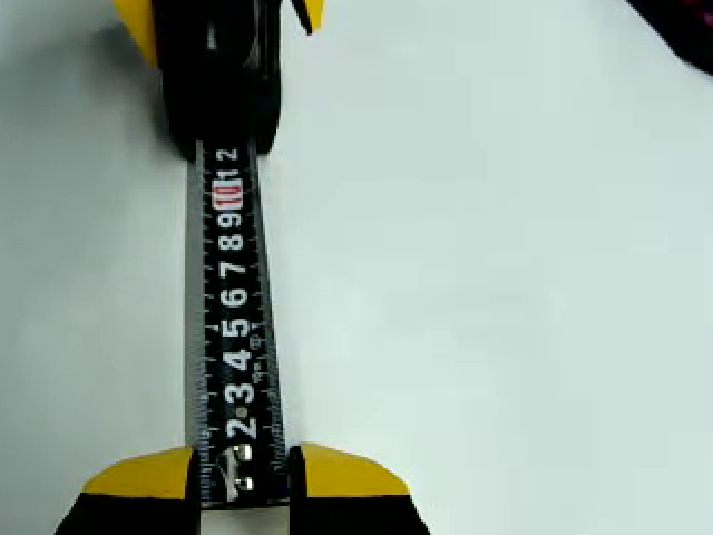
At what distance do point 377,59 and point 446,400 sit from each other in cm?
17.0

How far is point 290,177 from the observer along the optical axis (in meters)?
0.182

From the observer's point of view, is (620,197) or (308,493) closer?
(308,493)

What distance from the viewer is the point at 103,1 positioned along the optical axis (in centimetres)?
23.5

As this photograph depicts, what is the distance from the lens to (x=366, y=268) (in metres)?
0.168

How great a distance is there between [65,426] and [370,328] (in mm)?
104

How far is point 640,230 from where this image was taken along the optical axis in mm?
205

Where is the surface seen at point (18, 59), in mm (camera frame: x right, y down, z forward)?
(-188, -118, 198)

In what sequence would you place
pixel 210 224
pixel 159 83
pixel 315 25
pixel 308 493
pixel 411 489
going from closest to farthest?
1. pixel 308 493
2. pixel 411 489
3. pixel 210 224
4. pixel 315 25
5. pixel 159 83

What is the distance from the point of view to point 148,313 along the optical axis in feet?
0.477

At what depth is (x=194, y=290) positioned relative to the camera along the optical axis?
0.145 meters

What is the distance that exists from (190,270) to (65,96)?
0.409ft

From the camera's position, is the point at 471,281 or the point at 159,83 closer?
the point at 471,281

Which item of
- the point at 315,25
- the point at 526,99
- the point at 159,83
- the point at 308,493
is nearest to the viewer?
the point at 308,493

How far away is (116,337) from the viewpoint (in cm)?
13.9

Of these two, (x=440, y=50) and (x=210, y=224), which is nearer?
(x=210, y=224)

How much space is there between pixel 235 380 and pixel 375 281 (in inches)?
2.45

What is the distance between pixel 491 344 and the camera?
163mm

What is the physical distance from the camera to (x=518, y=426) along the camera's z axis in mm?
150

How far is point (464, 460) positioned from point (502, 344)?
0.043m

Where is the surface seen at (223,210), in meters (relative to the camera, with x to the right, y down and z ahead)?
(-0.046, -0.020, 0.160)

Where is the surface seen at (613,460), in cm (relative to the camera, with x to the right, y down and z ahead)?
(10.1, 7.3, 14.9)

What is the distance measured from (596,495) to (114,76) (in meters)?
0.280
